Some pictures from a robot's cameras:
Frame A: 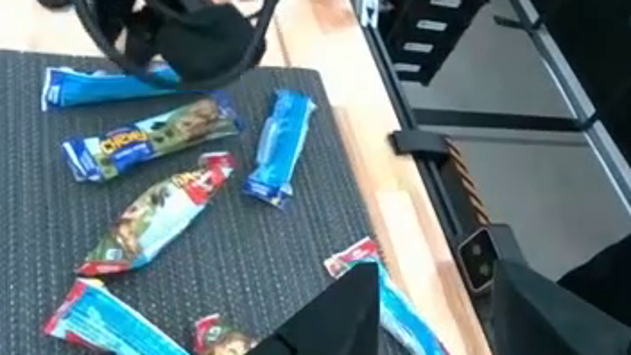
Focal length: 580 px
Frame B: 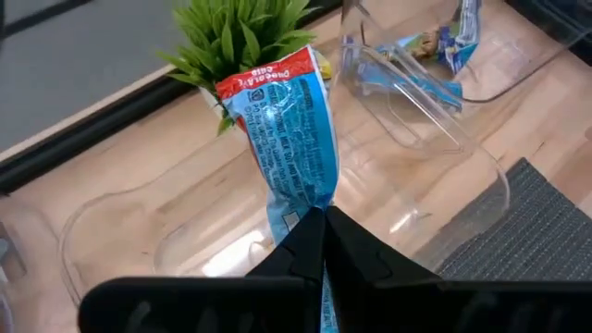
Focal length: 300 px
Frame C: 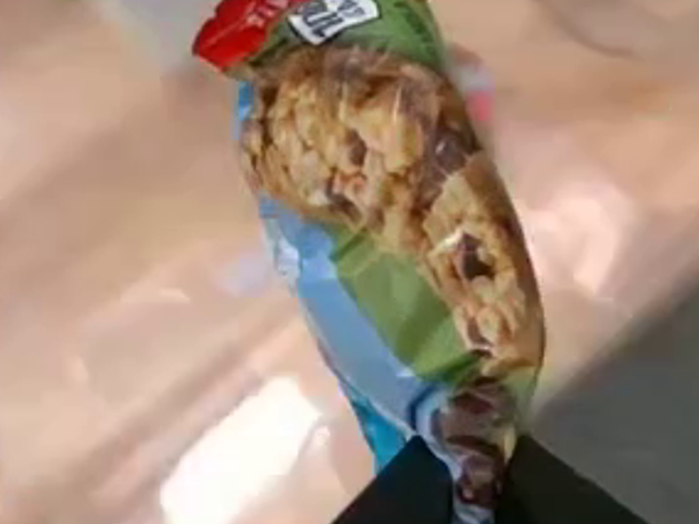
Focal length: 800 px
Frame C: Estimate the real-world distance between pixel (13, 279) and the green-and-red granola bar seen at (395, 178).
23.6 cm.

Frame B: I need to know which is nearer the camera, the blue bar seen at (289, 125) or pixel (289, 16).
The blue bar seen at (289, 125).

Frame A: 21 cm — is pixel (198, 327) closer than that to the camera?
Nope.

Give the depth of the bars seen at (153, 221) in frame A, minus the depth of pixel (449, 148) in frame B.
8.2 cm.

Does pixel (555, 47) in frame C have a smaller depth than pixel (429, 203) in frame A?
Yep.

